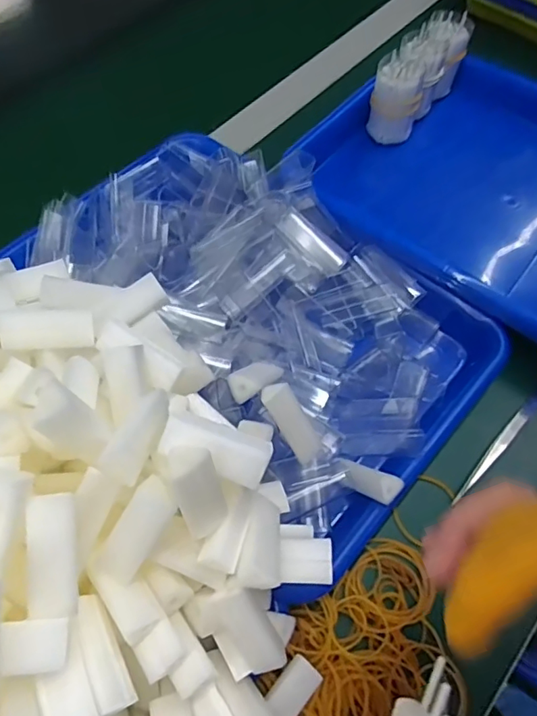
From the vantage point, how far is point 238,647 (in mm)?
244

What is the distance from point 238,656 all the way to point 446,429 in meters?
0.192

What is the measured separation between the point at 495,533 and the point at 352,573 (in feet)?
0.458

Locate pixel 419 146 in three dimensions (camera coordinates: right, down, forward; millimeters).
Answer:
(152, -213, 539)

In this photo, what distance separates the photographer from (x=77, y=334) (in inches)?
10.57

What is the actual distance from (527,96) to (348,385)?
0.376 meters

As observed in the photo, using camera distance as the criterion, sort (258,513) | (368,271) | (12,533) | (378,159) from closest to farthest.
1. (12,533)
2. (258,513)
3. (368,271)
4. (378,159)

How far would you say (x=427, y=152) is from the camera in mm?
544

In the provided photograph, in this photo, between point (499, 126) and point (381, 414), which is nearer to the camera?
point (381, 414)

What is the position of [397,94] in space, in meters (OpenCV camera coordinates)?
(0.107, -0.219, 0.446)

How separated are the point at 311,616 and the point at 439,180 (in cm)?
44.3

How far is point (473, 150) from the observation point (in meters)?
0.536

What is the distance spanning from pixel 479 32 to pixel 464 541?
67.2 cm

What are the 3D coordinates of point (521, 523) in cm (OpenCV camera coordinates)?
(9.4, 6.2, 19.6)

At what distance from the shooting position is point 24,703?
0.613 ft

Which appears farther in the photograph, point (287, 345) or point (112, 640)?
point (287, 345)

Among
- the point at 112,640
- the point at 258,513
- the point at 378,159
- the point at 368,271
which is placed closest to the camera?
the point at 112,640

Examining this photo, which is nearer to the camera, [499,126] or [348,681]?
[348,681]

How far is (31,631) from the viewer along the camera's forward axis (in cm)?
18.2

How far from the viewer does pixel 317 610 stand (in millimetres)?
297

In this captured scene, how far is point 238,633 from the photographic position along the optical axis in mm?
240

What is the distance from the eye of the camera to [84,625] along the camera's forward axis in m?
0.207

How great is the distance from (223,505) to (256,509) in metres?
0.031
